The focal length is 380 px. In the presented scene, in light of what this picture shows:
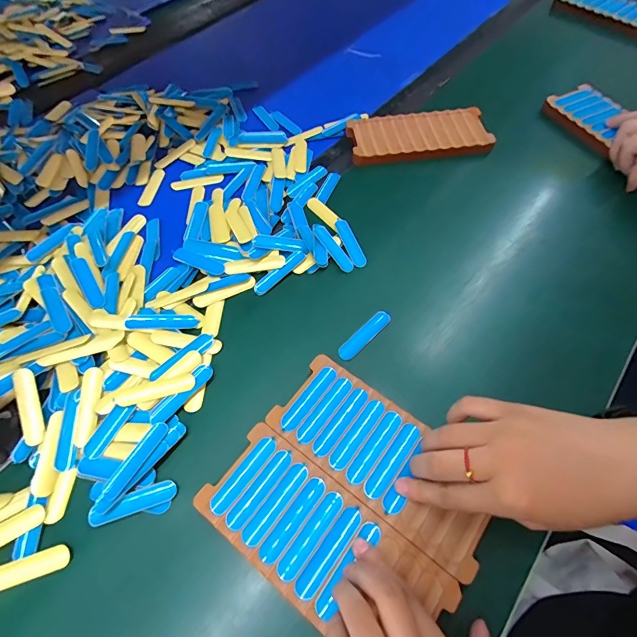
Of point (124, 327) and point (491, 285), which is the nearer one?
point (124, 327)

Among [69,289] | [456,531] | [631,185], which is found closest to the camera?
[456,531]

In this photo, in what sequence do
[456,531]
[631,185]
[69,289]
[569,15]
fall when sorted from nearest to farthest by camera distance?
1. [456,531]
2. [69,289]
3. [631,185]
4. [569,15]

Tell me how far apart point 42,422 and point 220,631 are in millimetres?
210

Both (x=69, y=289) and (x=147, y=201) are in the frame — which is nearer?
(x=69, y=289)

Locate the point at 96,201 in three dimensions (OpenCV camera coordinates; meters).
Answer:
(-0.263, -0.139, 0.456)

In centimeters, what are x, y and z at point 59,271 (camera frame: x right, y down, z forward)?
(-25.8, -4.7, 38.3)

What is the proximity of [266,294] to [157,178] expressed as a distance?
0.232m

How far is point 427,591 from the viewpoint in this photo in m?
0.244

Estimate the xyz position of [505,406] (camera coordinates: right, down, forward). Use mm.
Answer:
(119, 56, 242)

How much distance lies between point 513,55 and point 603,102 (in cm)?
47.0

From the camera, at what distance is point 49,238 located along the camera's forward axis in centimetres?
42.1

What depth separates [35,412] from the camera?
316 millimetres

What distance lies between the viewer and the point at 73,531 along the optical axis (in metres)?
0.282

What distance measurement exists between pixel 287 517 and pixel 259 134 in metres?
0.454

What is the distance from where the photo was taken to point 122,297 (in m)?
0.374

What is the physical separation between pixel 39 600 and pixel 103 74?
2.279 ft

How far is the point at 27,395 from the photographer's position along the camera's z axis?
31.7 cm

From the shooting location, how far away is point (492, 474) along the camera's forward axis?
8.53 inches

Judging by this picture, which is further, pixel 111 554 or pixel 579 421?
pixel 111 554

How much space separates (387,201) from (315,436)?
303 millimetres

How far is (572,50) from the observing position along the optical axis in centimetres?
74.9

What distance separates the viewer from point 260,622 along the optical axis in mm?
252
